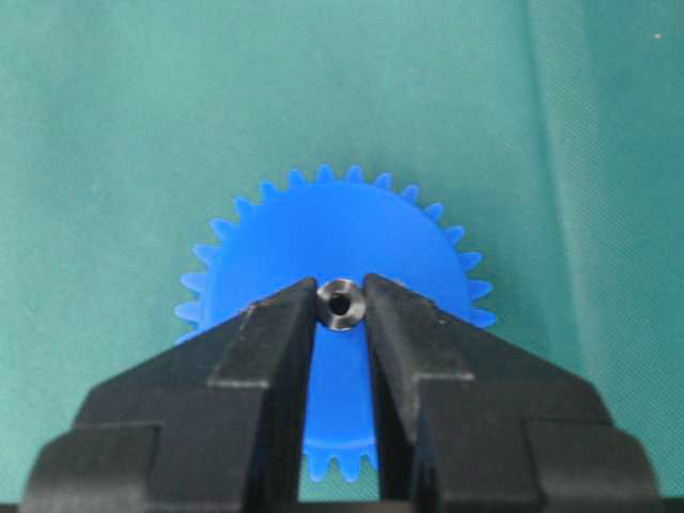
1. The blue gear near <331, 231> vs point <514, 320>: is the first one farther from the camera?
No.
2. Estimate how far from the lens point <498, 79> is.
Approx. 24.0 cm.
3. what is distance of point <647, 302> to the camera
Approx. 22.4 cm.
4. Which is closest to the camera between point <308, 263> and point <601, 268>?
Point <308, 263>.
5. Depth reading at point <655, 130>?
Approx. 23.8 cm.
6. Depth reading at point <583, 253>?
Approx. 22.7 cm.
